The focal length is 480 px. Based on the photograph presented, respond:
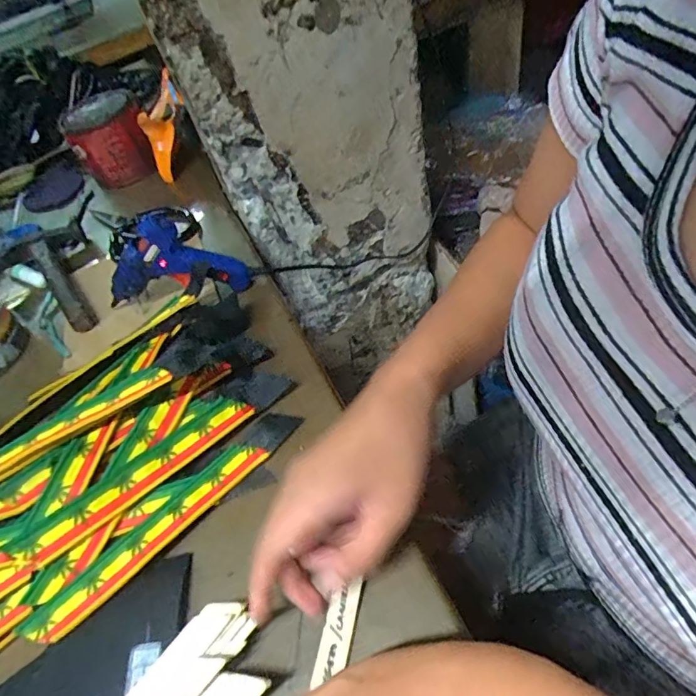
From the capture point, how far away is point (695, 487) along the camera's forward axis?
160mm

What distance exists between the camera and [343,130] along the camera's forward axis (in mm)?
456

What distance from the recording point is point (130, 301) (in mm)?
496

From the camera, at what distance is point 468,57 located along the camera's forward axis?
88.1 cm

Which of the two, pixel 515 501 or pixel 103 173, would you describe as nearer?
pixel 515 501

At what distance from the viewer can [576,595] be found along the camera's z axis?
0.39 meters

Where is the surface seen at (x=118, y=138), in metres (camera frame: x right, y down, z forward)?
(-0.299, -0.272, 0.626)

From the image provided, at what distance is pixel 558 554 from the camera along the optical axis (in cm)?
40.5

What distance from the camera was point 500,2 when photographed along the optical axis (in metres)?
0.86

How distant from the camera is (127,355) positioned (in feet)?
1.37

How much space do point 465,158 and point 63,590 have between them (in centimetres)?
71.6

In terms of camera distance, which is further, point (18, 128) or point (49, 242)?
point (18, 128)

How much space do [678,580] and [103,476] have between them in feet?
1.11

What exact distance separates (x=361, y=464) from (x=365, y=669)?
3.58 inches

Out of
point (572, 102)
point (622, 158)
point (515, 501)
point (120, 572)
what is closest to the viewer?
point (622, 158)

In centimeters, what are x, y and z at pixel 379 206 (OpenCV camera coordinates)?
(3.5, -15.7, 53.4)

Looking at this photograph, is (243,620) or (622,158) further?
(243,620)

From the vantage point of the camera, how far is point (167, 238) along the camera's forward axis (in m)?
0.43

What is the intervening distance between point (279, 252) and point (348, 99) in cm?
21.0

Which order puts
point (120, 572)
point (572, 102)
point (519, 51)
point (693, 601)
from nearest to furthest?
1. point (693, 601)
2. point (572, 102)
3. point (120, 572)
4. point (519, 51)

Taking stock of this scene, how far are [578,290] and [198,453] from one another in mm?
279

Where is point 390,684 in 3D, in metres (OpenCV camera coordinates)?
(0.018, 0.141, 0.202)

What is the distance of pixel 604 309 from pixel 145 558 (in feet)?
1.00
